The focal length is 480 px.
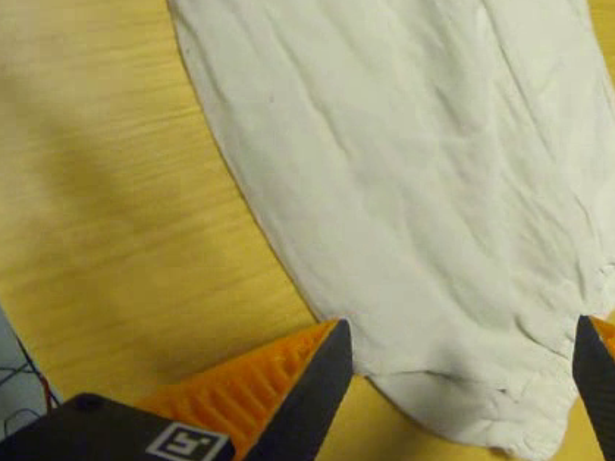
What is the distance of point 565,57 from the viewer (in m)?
0.298

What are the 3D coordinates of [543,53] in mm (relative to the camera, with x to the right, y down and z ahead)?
(163, -140, 278)

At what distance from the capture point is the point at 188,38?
0.161 meters

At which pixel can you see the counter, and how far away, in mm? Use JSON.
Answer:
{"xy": [66, 69], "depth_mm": 137}

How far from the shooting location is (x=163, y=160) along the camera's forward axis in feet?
0.518

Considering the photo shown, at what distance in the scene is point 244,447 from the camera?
97 mm

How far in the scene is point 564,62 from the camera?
295 millimetres

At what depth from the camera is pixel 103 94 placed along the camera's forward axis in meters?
0.145

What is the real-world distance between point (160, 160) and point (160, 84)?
0.100ft

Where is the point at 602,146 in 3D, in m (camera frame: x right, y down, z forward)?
(0.234, -0.070, 0.317)

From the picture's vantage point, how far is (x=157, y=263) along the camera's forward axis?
15.5 centimetres

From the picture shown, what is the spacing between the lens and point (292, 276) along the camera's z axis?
0.599 ft

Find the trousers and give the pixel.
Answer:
[389,25]

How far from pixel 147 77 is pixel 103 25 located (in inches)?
1.09
